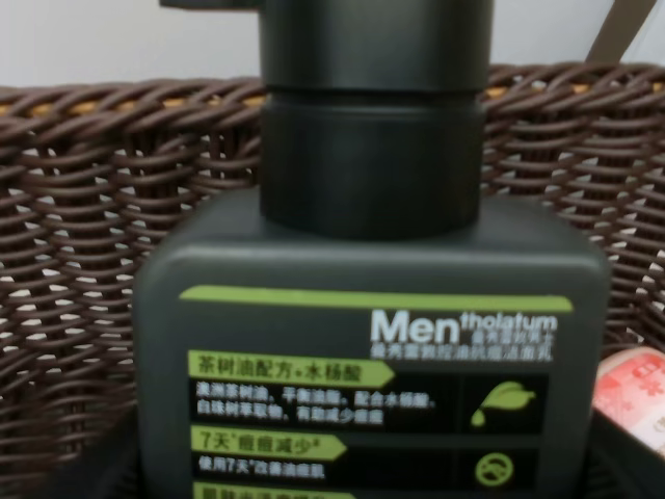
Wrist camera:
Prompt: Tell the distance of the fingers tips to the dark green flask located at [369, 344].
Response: 5.5 cm

